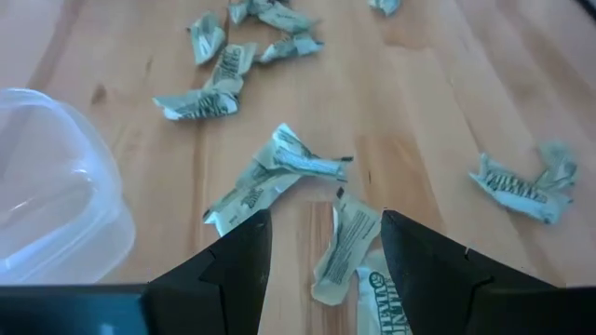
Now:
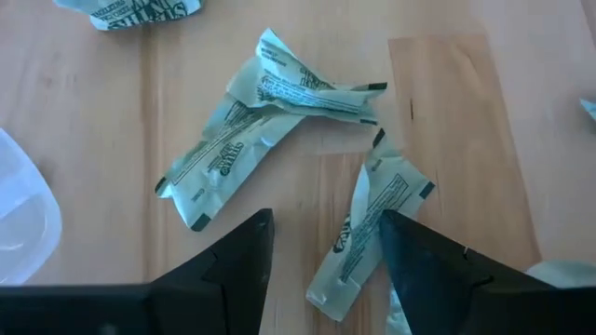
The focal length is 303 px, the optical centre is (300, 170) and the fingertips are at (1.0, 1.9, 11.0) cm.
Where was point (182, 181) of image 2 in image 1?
[223, 210]
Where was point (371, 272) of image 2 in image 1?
[349, 277]
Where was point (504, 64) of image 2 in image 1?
[425, 151]
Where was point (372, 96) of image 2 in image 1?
[343, 164]
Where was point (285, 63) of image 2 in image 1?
[292, 143]
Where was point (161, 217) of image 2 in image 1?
[201, 238]
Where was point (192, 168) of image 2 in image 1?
[229, 203]
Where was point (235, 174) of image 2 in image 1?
[257, 207]
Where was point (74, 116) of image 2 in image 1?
[147, 170]
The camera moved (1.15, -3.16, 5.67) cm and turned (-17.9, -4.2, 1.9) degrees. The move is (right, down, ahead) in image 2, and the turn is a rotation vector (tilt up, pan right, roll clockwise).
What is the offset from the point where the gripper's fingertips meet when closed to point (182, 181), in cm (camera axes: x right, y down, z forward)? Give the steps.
Match in image 1: (223, 210)
Lens distortion: small
Corrected for the turn = (223, 210) rotated by (17.9, 4.2, -1.9) degrees = (246, 117)
Parallax in x = 246 - 182 = 64 px
Pixels from centre = 246 - 300 = -54 px
Depth = (focal length · move right - pixels from centre · move ahead) / parallax = (303 · 1.15 - (-54) · 5.67) / 64 = (348.45 - (-306.18)) / 64 = 654.63 / 64 = 10.2 cm
Right of the camera = (x - centre x) · depth / focal length = (182 - 300) · 10.2 / 303 = -4.0 cm
Down from the camera = (y - centre y) · depth / focal length = (181 - 170) · 10.2 / 303 = 0.4 cm
Offset = (right, down, depth) - fingertips = (-4.0, 0.4, 10.2) - (1.0, 1.9, 11.0) = (-5.0, -1.5, -0.8) cm
Would closing now pinch that exact spot? no
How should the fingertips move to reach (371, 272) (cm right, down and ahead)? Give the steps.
Match in image 1: (349, 277)
Lens distortion: small
Corrected for the turn = (349, 277) rotated by (17.9, 4.2, -1.9) degrees = (371, 177)
Parallax in y = 177 - 272 = -95 px
Pixels from centre = 177 - 170 = 7 px
Depth = (focal length · move down - pixels from centre · move ahead) / parallax = (303 · (-3.16) - 7 · 5.67) / (-95) = (-957.48 - 39.69) / (-95) = -997.17 / (-95) = 10.5 cm
Right of the camera = (x - centre x) · depth / focal length = (371 - 300) · 10.5 / 303 = 2.5 cm
Down from the camera = (y - centre y) · depth / focal length = (272 - 170) · 10.5 / 303 = 3.5 cm
Offset = (right, down, depth) - fingertips = (2.5, 3.5, 10.5) - (1.0, 1.9, 11.0) = (1.5, 1.6, -0.5) cm
Would closing now pinch that exact spot? maybe
